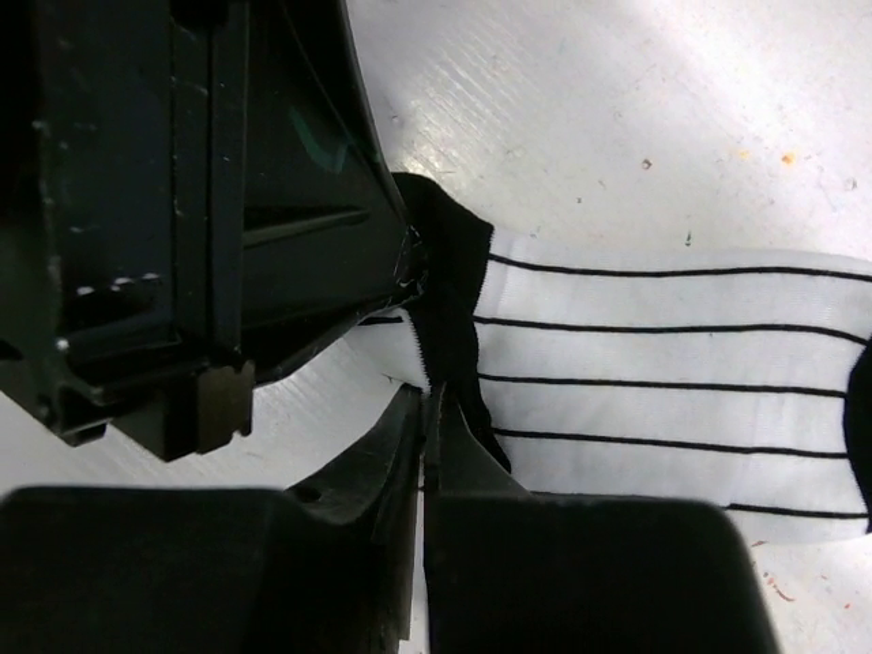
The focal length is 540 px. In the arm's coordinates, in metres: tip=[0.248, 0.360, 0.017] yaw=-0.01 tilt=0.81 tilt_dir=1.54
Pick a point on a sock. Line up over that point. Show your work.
Sock: pixel (691, 375)
Where the gripper would land: (428, 383)
Offset right in the picture ≈ 0.080 m
Offset up in the picture ≈ 0.002 m
Picture right, in the arm's axes = (cos(yaw), sin(yaw)) = (cos(-0.01), sin(-0.01)) = (1.000, -0.010)
Picture up, in the arm's axes = (-sin(yaw), cos(yaw)) = (0.010, 1.000)
Move = offset right · picture right + offset up · picture up = 0.080 · (1.000, -0.010) + 0.002 · (0.010, 1.000) = (0.080, 0.001) m
Goal = tip + move = (0.248, 0.360) + (0.080, 0.001) = (0.328, 0.361) m
Length of the move = √(0.080² + 0.001²) = 0.080 m
Lined up before moving (within 0.02 m)? 0.080 ≥ 0.02, so no
